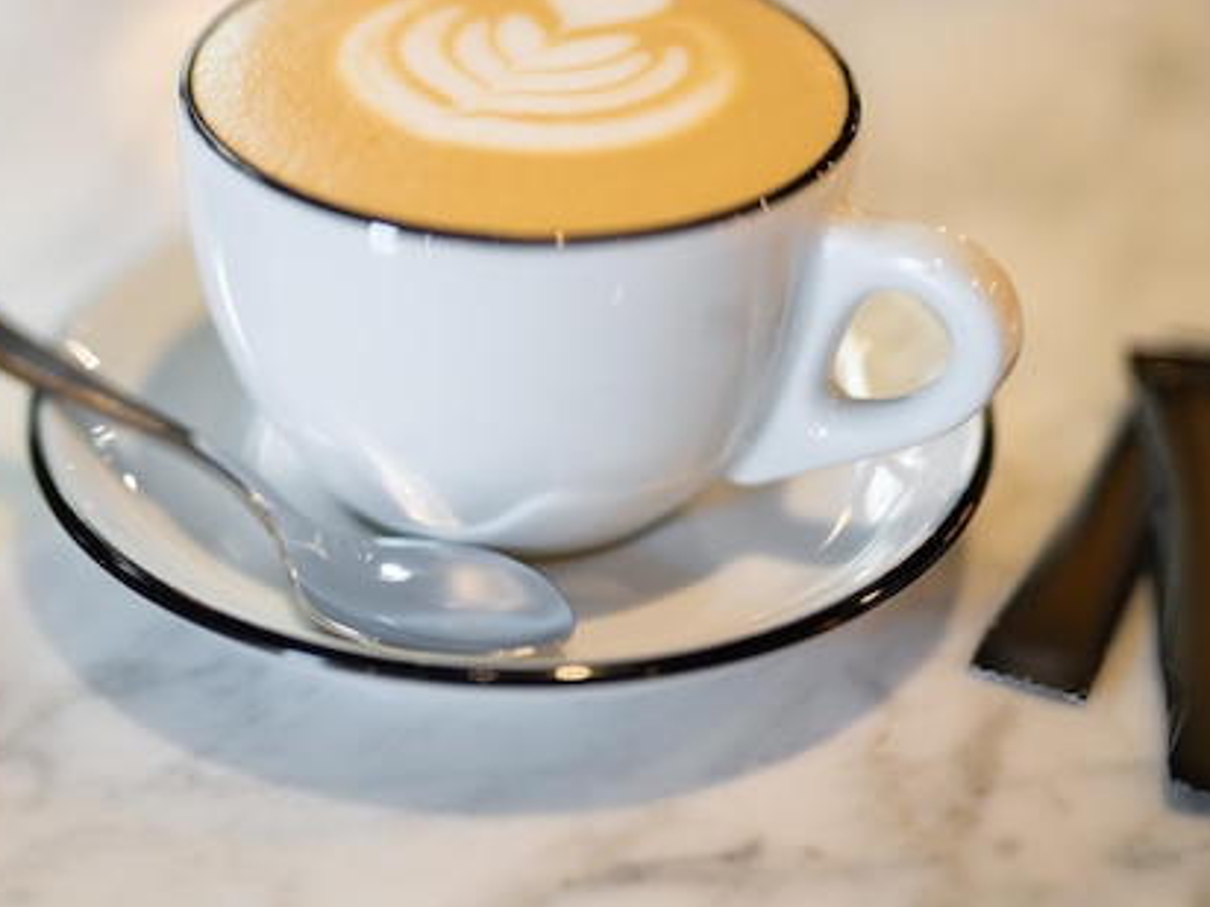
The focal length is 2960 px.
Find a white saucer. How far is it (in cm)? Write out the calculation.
Location: (615, 588)
Endpoints: (33, 456), (914, 579)
Size in pixels = √((914 - 33)² + (579 - 456)²) = 890 px
Real size ≈ 14.0 cm
Depth = focal length · real size / size in pixels = 2960 · 14.0 / 890 = 46.6 cm
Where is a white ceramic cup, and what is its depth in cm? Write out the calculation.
Location: (574, 344)
Endpoints: (215, 321), (1014, 356)
Size in pixels = √((1014 - 215)² + (356 - 321)²) = 800 px
Real size ≈ 11.9 cm
Depth = focal length · real size / size in pixels = 2960 · 11.9 / 800 = 44.0 cm
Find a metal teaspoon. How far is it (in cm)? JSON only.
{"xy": [315, 553], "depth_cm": 45.3}
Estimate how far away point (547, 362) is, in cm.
43.0
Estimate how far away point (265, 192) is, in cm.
43.4
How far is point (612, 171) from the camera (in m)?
0.44
